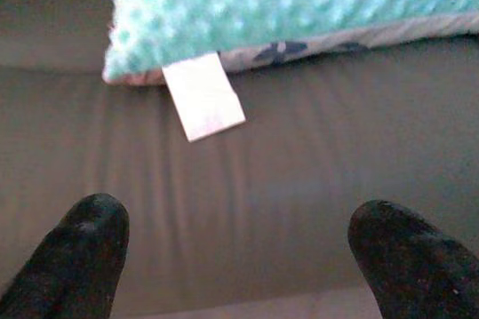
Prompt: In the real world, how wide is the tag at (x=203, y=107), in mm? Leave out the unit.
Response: 46

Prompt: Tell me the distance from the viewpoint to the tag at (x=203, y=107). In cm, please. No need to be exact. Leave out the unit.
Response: 28

